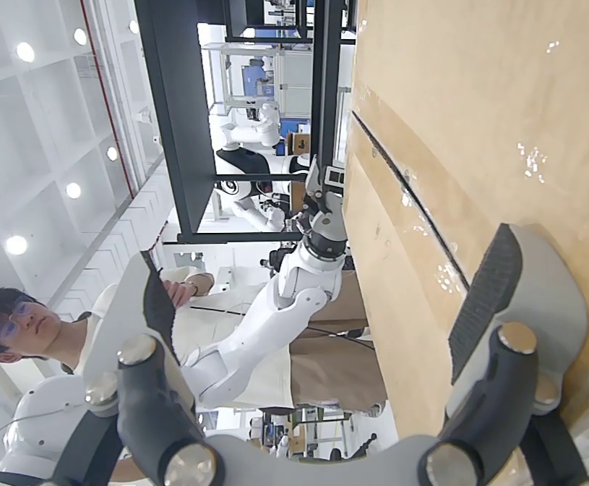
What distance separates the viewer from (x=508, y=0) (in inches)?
3.67

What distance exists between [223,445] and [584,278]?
0.086 meters

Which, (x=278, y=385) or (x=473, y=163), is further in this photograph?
(x=278, y=385)

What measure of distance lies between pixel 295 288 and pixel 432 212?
44.5cm

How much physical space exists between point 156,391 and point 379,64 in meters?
0.220

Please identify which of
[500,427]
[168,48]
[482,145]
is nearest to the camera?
[500,427]

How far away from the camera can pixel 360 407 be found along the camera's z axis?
895 millimetres

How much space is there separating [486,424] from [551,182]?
0.063m

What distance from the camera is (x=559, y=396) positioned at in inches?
2.82

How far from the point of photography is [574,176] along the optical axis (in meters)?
0.075

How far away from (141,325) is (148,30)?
0.705 m

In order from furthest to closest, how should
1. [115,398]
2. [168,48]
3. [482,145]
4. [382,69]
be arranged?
[168,48]
[382,69]
[482,145]
[115,398]

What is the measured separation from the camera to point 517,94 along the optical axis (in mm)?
94

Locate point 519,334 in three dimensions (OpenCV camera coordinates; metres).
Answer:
(0.047, 0.020, 0.070)

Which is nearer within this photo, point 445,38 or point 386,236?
point 445,38

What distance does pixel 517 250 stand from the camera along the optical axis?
8.3 cm

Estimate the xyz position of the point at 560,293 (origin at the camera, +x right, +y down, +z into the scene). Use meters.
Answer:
(0.061, 0.013, 0.074)

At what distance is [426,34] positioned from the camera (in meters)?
0.150

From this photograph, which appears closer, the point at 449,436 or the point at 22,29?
the point at 449,436

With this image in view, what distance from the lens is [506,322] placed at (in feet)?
0.244

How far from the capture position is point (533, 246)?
83 millimetres

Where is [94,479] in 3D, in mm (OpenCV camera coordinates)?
(-40, 48, 76)
